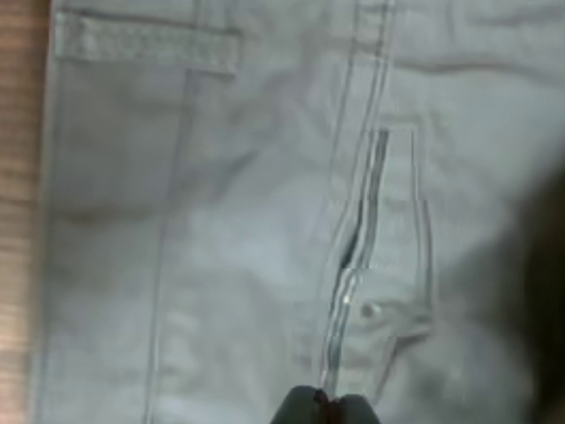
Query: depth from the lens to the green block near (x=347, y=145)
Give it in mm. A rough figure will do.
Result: Can't see any green block
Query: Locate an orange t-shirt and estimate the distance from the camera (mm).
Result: Not in view
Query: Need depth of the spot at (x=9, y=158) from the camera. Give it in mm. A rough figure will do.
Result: Around 220 mm
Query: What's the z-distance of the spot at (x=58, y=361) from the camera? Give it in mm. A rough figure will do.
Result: Around 253 mm
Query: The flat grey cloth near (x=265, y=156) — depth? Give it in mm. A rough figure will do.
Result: Around 228 mm
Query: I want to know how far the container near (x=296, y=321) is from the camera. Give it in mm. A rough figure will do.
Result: Can't see any container
